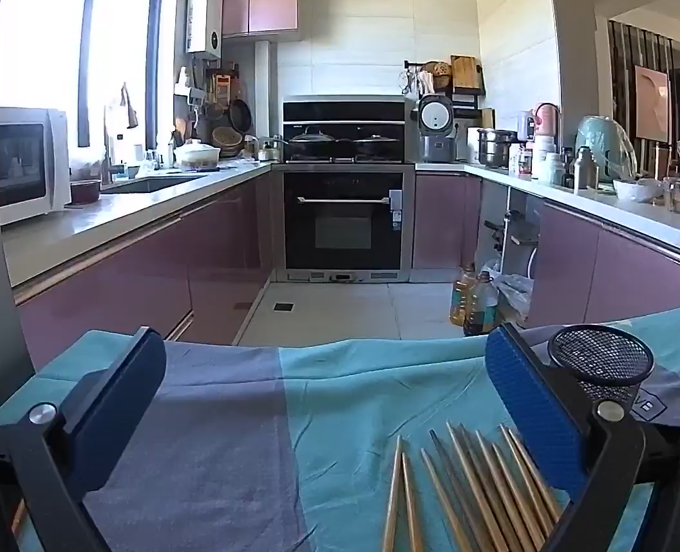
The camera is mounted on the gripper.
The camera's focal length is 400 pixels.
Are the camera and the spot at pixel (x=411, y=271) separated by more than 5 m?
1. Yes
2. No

2

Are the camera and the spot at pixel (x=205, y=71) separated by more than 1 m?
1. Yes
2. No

1

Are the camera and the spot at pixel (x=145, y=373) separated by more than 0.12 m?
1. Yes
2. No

2

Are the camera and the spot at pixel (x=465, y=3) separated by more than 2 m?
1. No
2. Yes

2

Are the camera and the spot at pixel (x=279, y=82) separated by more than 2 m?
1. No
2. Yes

2

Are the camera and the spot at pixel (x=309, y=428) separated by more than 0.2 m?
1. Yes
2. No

1

